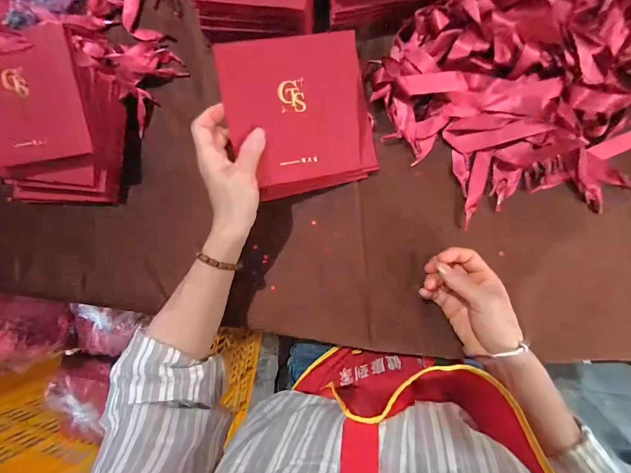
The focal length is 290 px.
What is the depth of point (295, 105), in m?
0.310
